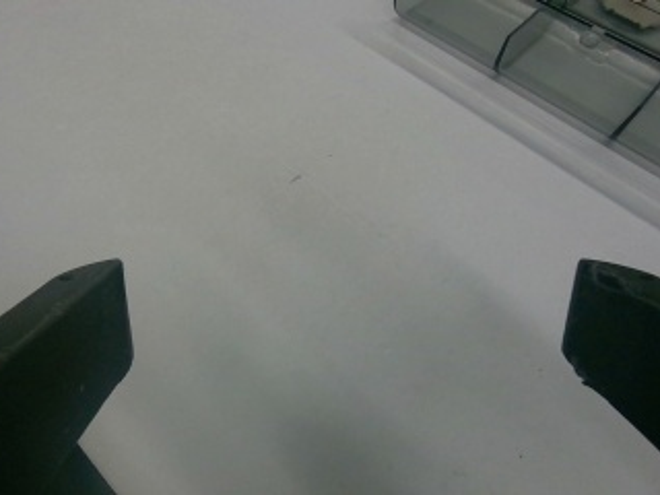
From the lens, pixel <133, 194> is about 18 cm away.
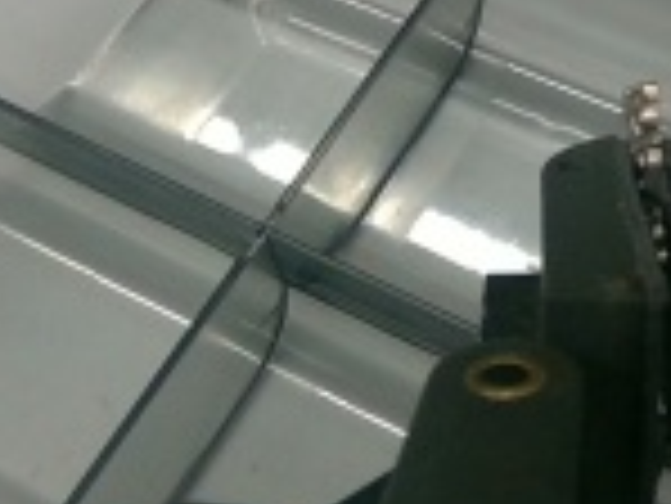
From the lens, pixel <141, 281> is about 16 cm away.
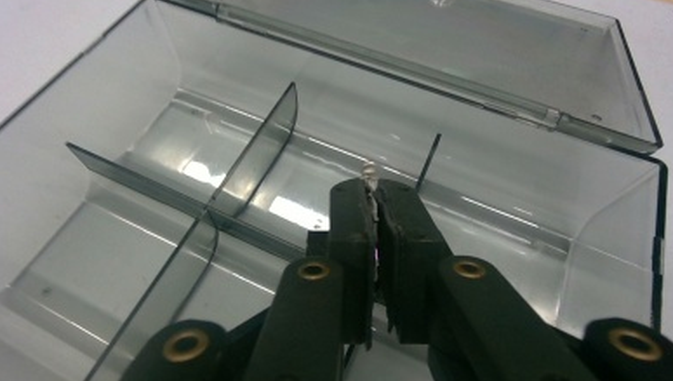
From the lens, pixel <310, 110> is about 17 cm away.
